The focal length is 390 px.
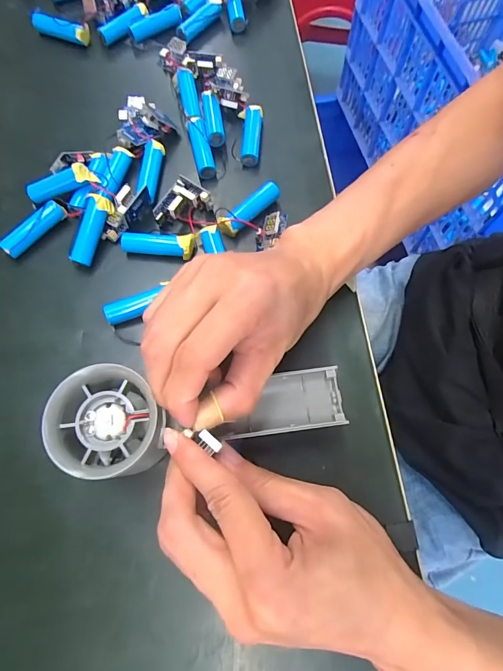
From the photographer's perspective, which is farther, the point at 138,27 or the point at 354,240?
the point at 138,27

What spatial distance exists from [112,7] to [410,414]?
47.2 cm

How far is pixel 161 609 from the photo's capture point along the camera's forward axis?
8.55 inches

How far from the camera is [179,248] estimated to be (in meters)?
0.280

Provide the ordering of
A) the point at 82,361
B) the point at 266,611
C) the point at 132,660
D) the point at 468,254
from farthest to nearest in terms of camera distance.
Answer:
1. the point at 468,254
2. the point at 82,361
3. the point at 132,660
4. the point at 266,611

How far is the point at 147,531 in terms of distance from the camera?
0.758 ft

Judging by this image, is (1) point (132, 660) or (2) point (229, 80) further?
(2) point (229, 80)

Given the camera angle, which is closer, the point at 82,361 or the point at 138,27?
the point at 82,361

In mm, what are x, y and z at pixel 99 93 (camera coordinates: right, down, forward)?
(-137, -218, 348)

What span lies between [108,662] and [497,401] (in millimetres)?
332

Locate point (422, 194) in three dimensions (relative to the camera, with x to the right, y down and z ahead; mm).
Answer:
(118, -98, 267)

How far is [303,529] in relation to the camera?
178 millimetres

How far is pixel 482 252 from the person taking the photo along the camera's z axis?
374 mm

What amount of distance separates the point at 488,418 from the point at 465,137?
0.224 meters

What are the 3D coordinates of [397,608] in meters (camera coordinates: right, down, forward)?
(0.064, 0.119, 0.168)

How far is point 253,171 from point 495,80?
0.610 ft

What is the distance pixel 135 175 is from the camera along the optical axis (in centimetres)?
31.0

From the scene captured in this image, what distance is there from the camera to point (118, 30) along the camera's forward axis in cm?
34.3

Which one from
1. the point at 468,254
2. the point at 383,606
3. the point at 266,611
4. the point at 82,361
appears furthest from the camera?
the point at 468,254

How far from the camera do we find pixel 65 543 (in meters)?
0.225

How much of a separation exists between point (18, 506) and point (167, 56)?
1.223ft

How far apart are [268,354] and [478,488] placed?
26.1 centimetres

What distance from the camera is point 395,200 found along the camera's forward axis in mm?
262
